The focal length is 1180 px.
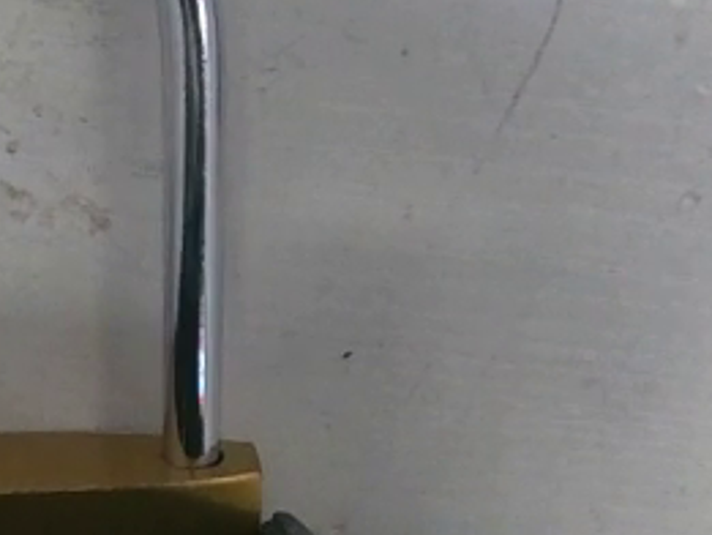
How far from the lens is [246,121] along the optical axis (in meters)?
0.136

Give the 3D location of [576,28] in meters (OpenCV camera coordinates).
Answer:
(0.023, -0.026, 0.142)

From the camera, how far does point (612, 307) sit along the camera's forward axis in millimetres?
153

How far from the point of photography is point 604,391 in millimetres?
156

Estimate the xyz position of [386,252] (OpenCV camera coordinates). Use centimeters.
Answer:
(0.3, -0.2, 14.4)

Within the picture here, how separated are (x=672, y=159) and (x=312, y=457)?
0.053 meters

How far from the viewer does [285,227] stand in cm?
14.0

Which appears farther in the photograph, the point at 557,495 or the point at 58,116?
the point at 557,495

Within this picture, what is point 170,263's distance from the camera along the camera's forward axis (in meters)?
0.137

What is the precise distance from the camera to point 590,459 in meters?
0.158

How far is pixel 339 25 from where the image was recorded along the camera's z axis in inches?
5.33

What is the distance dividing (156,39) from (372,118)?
26 millimetres

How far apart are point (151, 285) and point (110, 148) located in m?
0.017

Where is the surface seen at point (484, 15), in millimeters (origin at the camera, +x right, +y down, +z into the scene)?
(13, -27, 139)

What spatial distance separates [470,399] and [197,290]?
37 millimetres

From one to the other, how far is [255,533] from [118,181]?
4.3cm

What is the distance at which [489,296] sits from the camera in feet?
0.487

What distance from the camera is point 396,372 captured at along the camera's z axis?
149mm
